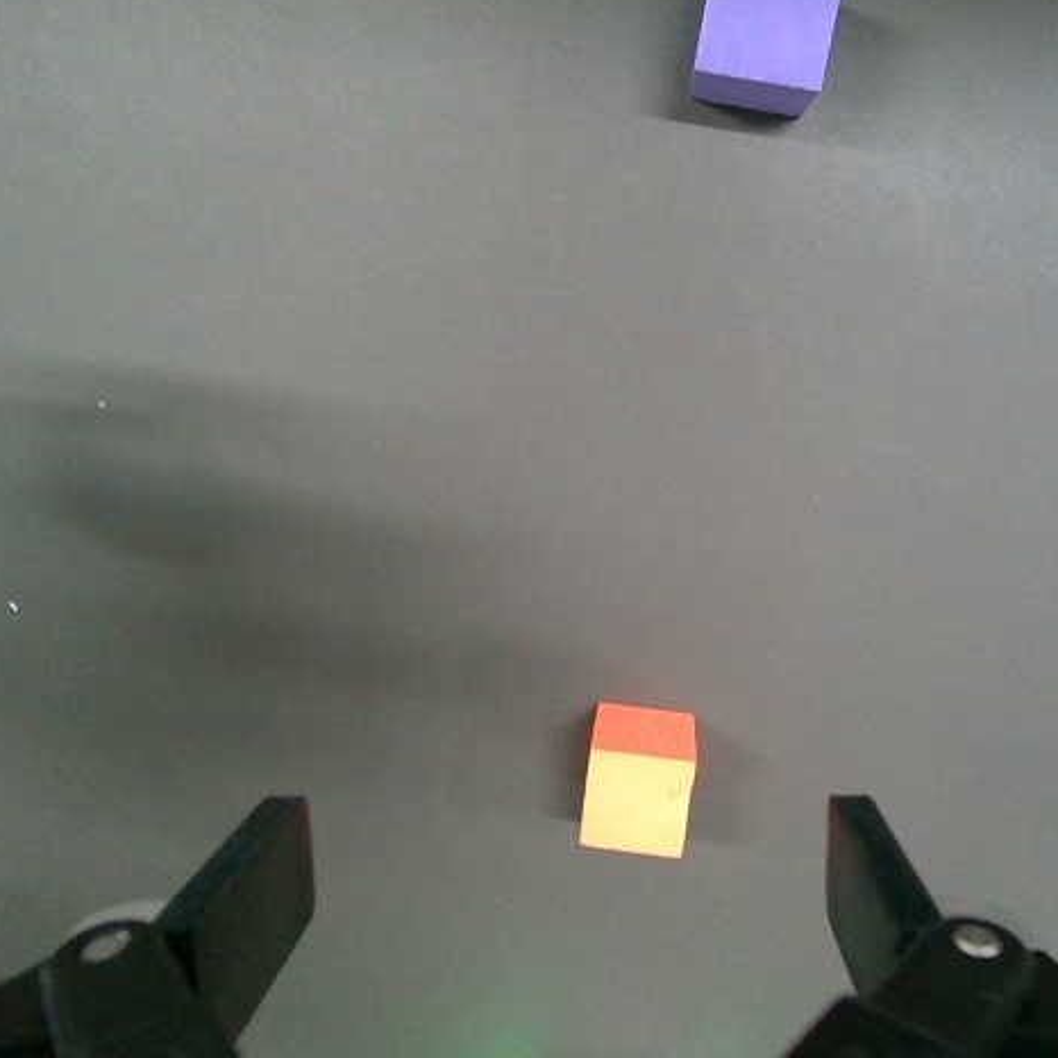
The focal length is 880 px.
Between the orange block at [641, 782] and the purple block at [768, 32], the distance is 15 inches.
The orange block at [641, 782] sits 19 inches from the camera.
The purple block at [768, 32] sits 16 inches from the camera.
